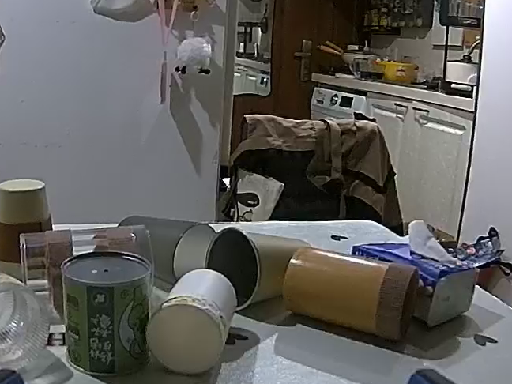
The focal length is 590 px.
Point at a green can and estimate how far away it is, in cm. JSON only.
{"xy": [104, 284], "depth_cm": 43.4}
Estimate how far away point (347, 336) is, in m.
0.543
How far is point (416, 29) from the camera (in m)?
3.043
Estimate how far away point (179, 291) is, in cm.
48.2
